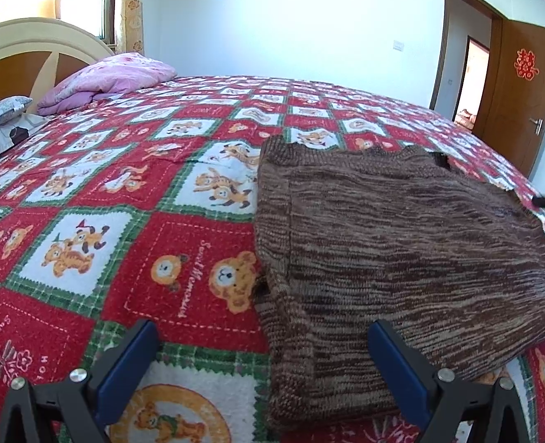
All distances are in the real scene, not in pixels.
Q1. Compute the norm of the vector from pixel (120, 238) to pixel (335, 296).
A1. 13 cm

Q2. Which is the far one, pixel (367, 441) or pixel (335, 296)?
A2. pixel (335, 296)

Q3. Tell me how far into the scene pixel (283, 418) sits, measured from the camera.
A3. 7 cm

